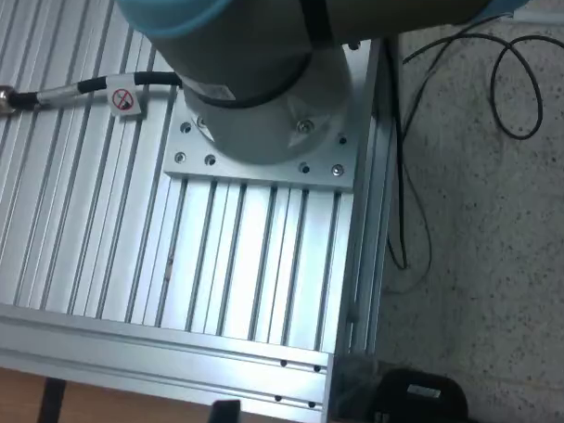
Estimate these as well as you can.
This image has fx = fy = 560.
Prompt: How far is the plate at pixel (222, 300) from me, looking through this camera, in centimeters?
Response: I'd say 51.7 cm.

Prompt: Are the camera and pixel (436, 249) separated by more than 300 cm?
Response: Nope.

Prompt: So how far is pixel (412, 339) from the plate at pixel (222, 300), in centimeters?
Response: About 82.7 cm apart.

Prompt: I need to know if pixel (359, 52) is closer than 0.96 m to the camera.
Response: Yep.

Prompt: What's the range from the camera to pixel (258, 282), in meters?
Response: Maybe 0.516 m.

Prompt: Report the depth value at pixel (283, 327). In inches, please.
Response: Depth: 19.7 in.

